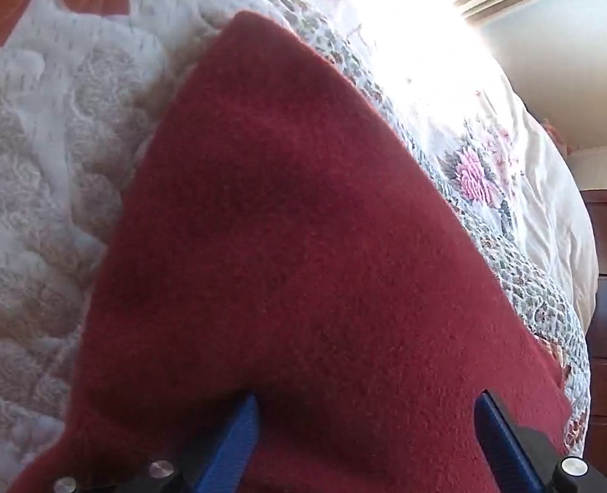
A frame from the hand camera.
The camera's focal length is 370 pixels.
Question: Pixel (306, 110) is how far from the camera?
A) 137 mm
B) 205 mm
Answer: A

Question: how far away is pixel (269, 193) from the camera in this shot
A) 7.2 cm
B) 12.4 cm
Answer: B

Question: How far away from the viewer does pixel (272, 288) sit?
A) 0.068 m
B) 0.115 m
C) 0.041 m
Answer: B

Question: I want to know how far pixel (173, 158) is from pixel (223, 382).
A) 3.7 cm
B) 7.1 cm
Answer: B

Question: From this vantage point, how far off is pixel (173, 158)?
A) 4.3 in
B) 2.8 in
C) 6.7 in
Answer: A

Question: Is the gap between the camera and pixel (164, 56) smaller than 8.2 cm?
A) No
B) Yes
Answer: A

